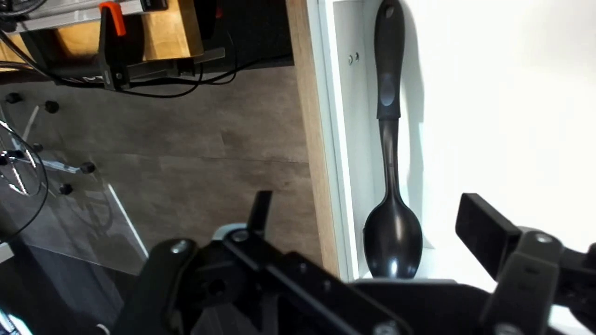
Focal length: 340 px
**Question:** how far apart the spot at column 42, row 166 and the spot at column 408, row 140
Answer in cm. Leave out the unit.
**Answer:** 257.3

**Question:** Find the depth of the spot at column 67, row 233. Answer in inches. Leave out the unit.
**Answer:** 99.8

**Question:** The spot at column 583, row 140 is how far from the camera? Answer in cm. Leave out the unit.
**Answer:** 31.5

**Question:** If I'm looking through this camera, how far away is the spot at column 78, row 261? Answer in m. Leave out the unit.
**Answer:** 2.656

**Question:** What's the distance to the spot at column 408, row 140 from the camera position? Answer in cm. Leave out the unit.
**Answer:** 38.9

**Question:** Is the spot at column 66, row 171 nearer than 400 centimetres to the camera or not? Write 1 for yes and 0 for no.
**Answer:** 1

